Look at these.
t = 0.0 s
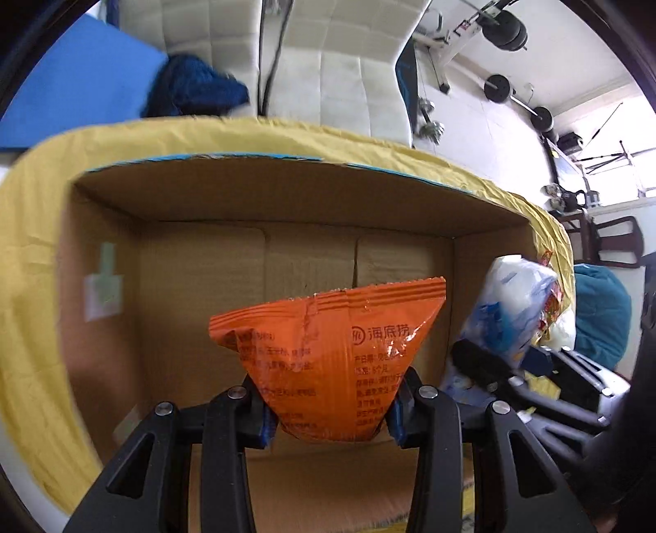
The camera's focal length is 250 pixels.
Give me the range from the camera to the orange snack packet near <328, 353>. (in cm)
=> 7.2 centimetres
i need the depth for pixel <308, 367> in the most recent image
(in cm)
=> 7.2 centimetres
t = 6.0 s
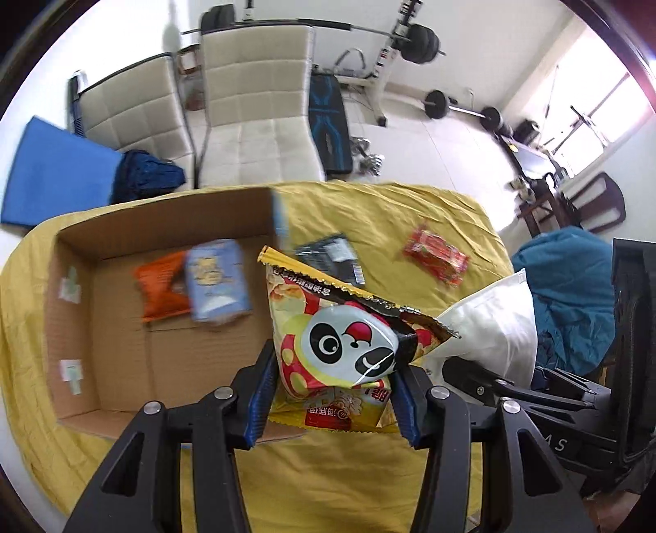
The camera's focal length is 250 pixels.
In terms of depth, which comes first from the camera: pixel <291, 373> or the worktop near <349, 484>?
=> pixel <291, 373>
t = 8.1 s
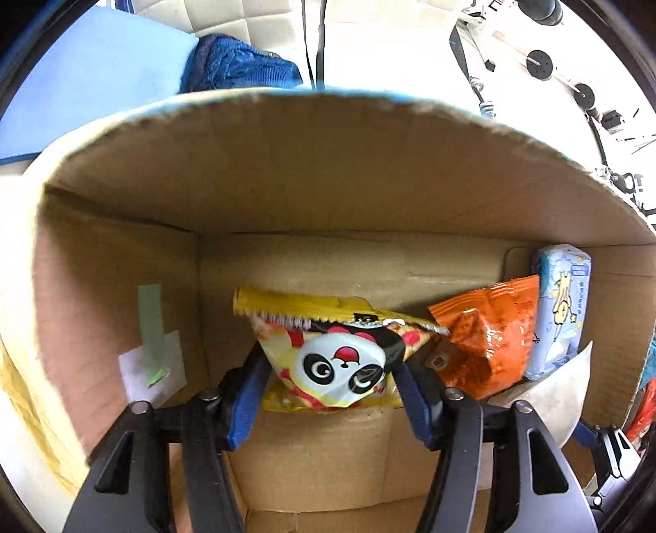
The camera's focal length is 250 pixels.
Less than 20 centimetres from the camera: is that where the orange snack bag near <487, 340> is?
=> yes
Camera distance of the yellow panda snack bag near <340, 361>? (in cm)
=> 8.5 centimetres
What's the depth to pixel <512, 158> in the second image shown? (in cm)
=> 179.0 centimetres
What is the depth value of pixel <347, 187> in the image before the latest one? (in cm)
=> 40.0 centimetres
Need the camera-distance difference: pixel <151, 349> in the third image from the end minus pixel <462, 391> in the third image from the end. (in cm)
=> 3.0 centimetres
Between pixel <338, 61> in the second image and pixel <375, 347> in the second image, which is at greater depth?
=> pixel <338, 61> in the second image
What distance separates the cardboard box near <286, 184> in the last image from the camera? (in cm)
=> 6.3 centimetres
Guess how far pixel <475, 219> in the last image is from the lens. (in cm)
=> 9.3 centimetres
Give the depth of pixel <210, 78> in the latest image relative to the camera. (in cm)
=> 33.1 centimetres
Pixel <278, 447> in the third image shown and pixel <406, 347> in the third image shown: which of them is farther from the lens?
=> pixel <278, 447> in the third image shown
